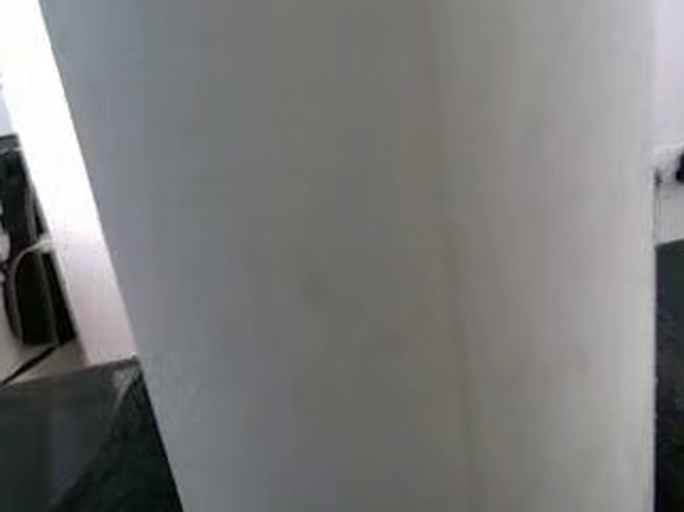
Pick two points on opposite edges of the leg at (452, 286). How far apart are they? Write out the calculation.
Actual span ≈ 3.8 cm
Opposite edges: (120, 286), (653, 286)
Span in the image = 653 - 120 = 533 px
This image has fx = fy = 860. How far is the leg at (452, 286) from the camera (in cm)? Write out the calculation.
Distance = focal length · actual span / span in the image = 860 · 3.8 / 533 = 6.1 cm
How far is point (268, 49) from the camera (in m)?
0.052
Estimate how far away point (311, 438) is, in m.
0.056
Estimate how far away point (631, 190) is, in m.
0.063
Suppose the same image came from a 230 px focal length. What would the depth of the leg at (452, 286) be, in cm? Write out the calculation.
Distance = focal length · actual span / span in the image = 230 · 3.8 / 533 = 1.6 cm
